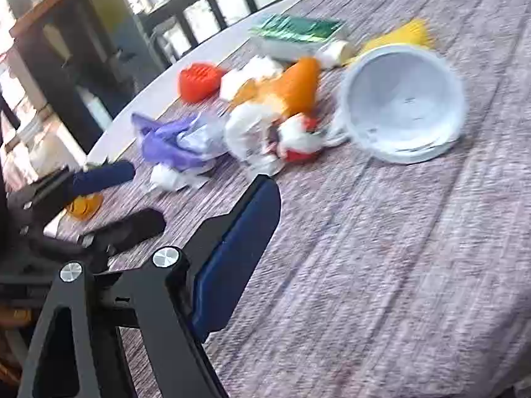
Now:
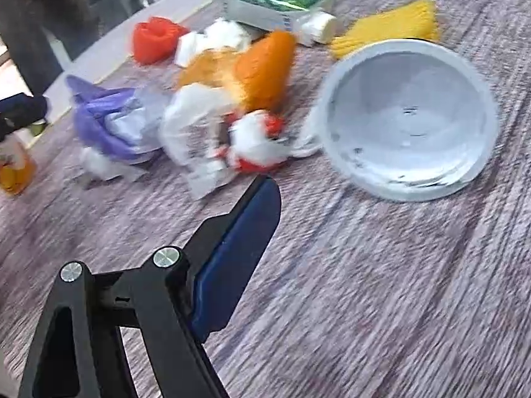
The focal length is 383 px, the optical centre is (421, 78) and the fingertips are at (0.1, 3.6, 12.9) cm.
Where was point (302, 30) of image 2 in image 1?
[323, 56]
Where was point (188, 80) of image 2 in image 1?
[238, 103]
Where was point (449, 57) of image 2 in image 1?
[429, 54]
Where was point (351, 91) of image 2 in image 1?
[362, 89]
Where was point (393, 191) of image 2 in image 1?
[400, 156]
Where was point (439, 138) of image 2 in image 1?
[432, 117]
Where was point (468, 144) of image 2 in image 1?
[451, 117]
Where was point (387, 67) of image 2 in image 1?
[386, 68]
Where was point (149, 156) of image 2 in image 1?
[213, 164]
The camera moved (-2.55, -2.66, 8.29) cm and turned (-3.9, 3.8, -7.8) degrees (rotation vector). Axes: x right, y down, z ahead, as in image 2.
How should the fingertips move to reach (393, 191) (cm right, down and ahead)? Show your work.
In image 1: (400, 156)
Lens distortion: small
Corrected for the turn = (400, 156) rotated by (3.9, -3.8, 7.8) degrees = (366, 124)
Disparity in y = 124 - 191 = -67 px
Pixels from centre = 124 - 78 = 46 px
Depth = (focal length * move down - pixels from centre * move ahead) / disparity = (383 * (-2.66) - 46 * 8.29) / (-67) = (-1018.78 - 381.34) / (-67) = -1400.12 / (-67) = 20.9 cm
Right of the camera ~ -1.6 cm
Down from the camera ~ 6.4 cm
Offset = (right, down, depth) - fingertips = (-1.6, 6.4, 20.9) - (0.1, 3.6, 12.9) = (-1.7, 2.8, 8.0) cm
Between the fingers? no
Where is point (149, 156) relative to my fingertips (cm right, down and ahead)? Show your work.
In image 1: (213, 164)
Lens distortion: too large to triangulate
Depth by eye ~ 23.4 cm
Right of the camera ~ -20.9 cm
Down from the camera ~ 6.0 cm
Offset = (right, down, depth) - fingertips = (-20.9, 6.0, 23.4) - (0.1, 3.6, 12.9) = (-21.0, 2.4, 10.5) cm
Between the fingers? no
